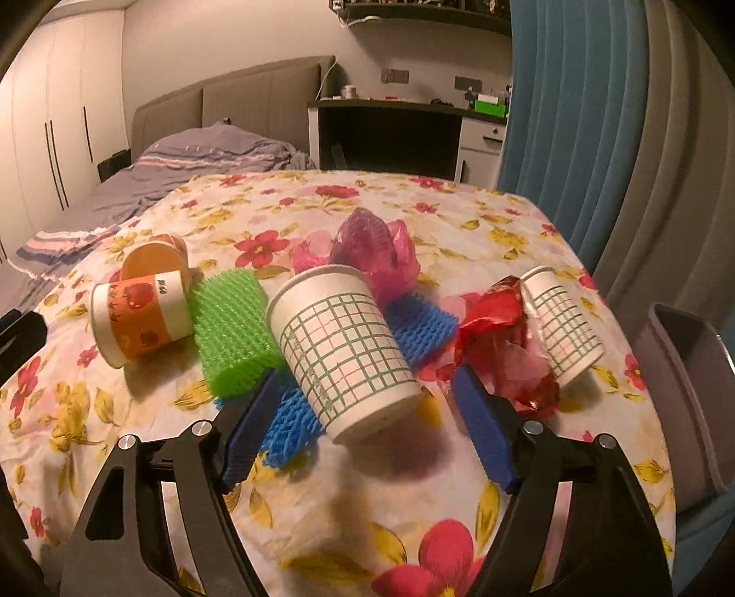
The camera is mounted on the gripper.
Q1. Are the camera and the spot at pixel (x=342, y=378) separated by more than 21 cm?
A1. no

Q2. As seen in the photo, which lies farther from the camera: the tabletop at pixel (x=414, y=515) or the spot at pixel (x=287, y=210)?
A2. the spot at pixel (x=287, y=210)

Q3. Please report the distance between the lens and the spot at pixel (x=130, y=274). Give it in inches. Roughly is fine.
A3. 7 in

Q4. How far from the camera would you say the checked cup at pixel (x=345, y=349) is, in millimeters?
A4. 125 mm

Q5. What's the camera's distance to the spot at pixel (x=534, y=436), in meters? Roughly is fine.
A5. 0.07 m

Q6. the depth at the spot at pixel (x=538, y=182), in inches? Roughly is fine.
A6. 29 in

